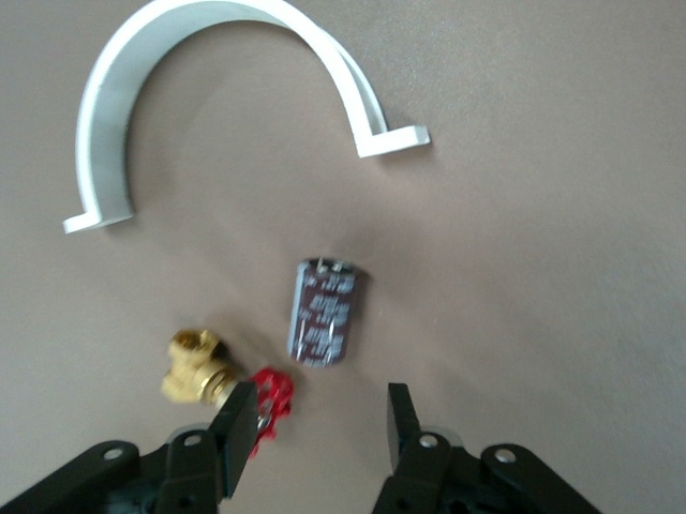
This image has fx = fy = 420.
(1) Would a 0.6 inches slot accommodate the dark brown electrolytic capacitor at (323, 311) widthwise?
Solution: no
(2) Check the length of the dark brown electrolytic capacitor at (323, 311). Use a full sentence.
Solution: Measured end to end, the dark brown electrolytic capacitor at (323, 311) is approximately 2.1 inches.
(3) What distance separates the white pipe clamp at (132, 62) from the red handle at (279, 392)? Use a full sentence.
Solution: The distance of the white pipe clamp at (132, 62) from the red handle at (279, 392) is about 7.2 inches.
